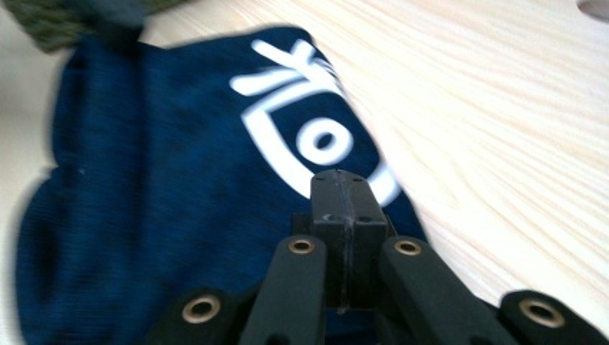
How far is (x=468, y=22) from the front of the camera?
0.282 m

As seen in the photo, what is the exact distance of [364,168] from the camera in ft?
0.603

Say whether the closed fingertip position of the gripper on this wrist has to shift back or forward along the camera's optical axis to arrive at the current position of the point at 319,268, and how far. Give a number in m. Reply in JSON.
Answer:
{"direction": "back", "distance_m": 0.048}

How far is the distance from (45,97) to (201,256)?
0.685 feet

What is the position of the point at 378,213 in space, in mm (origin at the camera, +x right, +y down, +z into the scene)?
(20, 11, 83)

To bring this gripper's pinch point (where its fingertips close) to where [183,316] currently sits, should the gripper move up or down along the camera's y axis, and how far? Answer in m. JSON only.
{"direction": "down", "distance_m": 0.017}

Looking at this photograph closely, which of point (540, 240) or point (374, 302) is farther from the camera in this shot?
point (540, 240)

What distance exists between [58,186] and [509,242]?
26.0cm

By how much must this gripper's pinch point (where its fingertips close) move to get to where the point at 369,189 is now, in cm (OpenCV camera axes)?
(1.2, -0.3, -1.4)

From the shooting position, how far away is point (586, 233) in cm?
16.2

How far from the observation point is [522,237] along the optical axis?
0.162 m

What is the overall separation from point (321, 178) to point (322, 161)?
0.231 ft

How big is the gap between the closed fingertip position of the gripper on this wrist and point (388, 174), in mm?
80

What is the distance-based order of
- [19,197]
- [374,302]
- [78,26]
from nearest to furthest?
1. [374,302]
2. [19,197]
3. [78,26]

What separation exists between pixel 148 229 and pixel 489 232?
184 millimetres

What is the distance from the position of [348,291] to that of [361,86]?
18.5 cm

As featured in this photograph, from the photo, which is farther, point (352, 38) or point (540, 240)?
point (352, 38)

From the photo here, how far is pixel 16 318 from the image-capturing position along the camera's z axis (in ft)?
0.453

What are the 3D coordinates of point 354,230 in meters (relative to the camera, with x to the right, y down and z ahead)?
(0.013, 0.014, 0.078)

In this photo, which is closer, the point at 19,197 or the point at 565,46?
the point at 19,197

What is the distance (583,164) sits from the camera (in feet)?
0.612

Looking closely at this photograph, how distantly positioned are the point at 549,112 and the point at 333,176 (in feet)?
0.610

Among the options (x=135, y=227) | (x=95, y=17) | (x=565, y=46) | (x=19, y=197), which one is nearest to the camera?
(x=95, y=17)

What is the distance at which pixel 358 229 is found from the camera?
78 mm

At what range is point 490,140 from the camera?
0.658 feet

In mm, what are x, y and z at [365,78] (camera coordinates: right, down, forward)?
(48, -74, 241)

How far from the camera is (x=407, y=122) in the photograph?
21.3 cm
